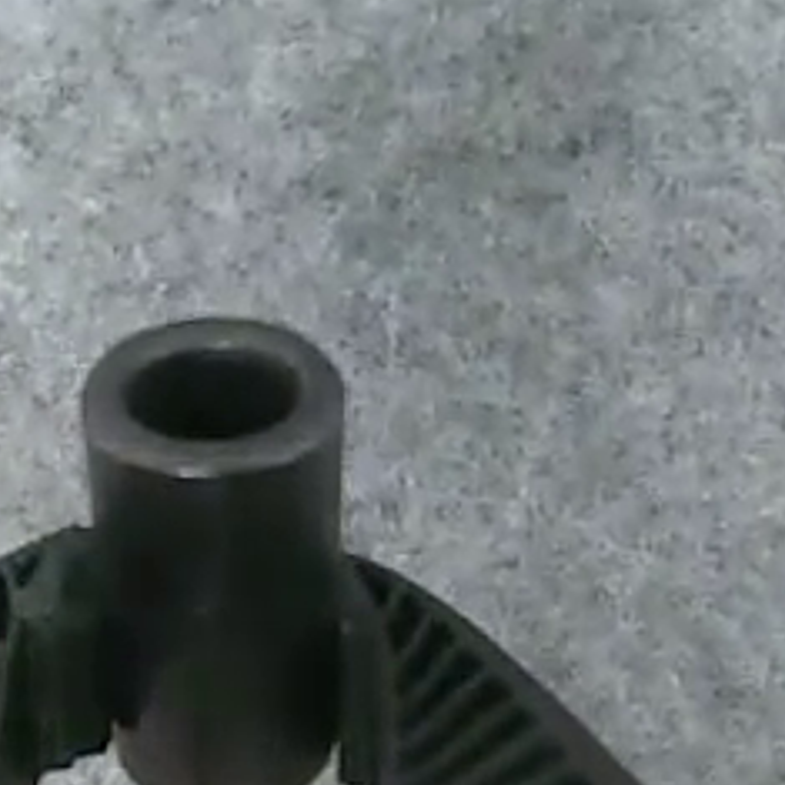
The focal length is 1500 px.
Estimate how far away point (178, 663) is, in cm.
11.8
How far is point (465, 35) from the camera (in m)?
0.222
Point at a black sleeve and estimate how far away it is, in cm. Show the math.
Pixel: (212, 542)
Opposite edges: (101, 569), (342, 565)
Span in the image = sqrt((342 - 101)^2 + (569 - 565)^2) = 241 px
Real span: about 1.9 cm
Depth = focal length * real span / span in the image = 1500 * 1.9 / 241 = 11.8 cm
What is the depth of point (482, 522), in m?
0.212
